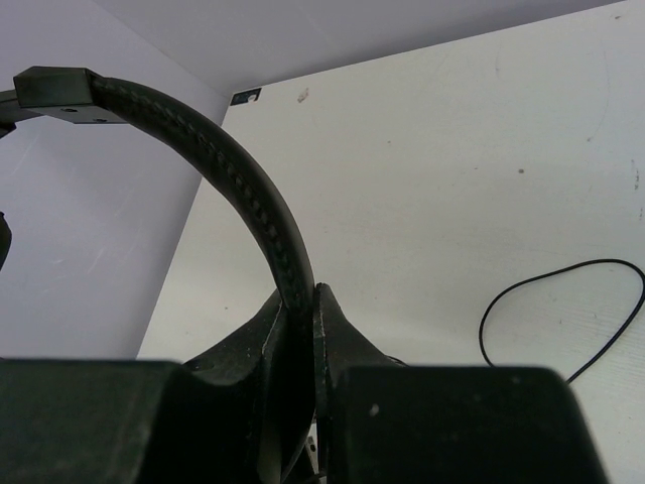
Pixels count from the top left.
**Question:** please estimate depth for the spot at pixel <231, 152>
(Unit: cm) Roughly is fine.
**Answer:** 11 cm

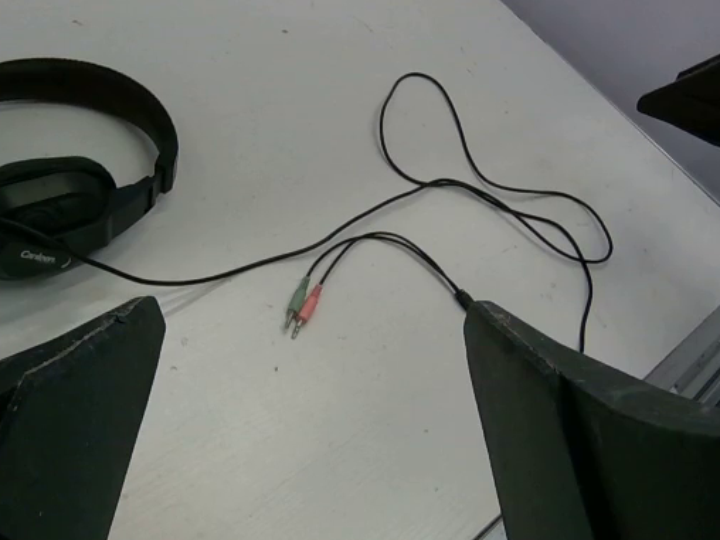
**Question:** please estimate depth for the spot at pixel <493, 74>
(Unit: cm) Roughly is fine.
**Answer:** 68 cm

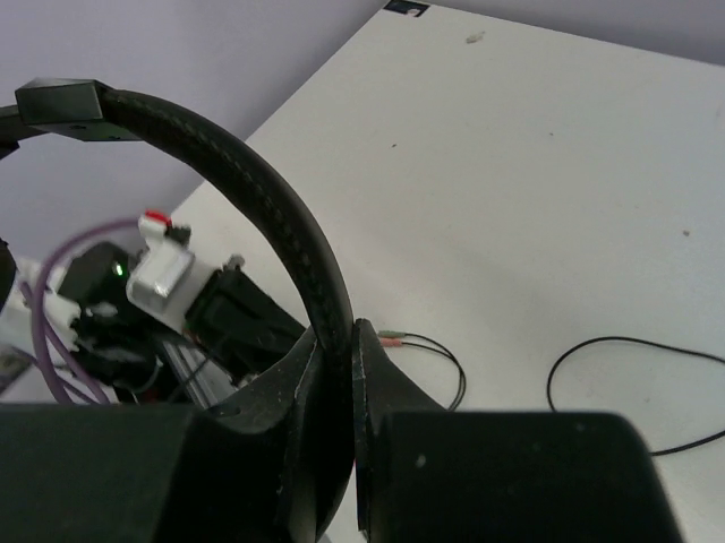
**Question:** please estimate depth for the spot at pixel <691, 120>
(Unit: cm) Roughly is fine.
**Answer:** 51 cm

